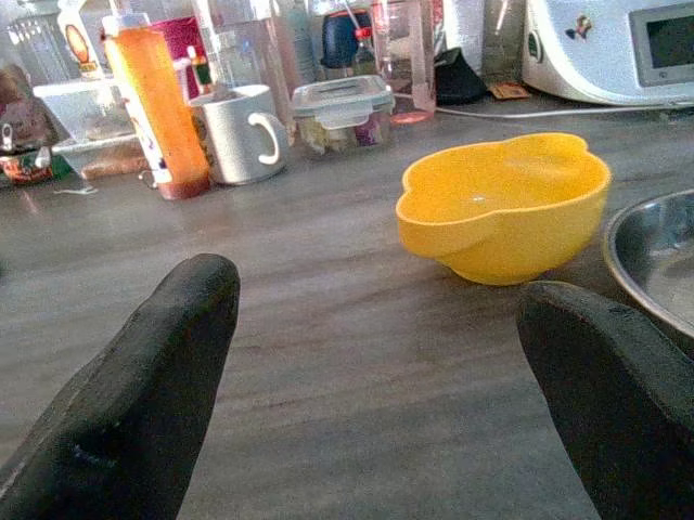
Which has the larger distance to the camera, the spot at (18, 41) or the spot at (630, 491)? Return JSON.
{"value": "spot at (18, 41)"}
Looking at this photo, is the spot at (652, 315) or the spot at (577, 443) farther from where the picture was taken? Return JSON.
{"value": "spot at (652, 315)"}
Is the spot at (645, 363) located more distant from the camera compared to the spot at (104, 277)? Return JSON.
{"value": false}
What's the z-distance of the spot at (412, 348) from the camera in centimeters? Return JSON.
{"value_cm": 21.3}
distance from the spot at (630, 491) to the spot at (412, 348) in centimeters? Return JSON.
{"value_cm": 14.8}
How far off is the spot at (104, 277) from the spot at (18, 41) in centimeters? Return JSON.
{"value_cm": 57.5}
